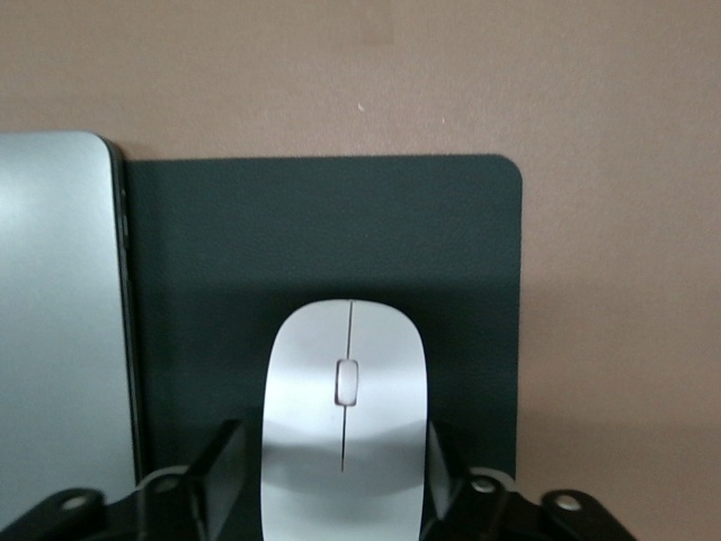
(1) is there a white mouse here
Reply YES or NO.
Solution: YES.
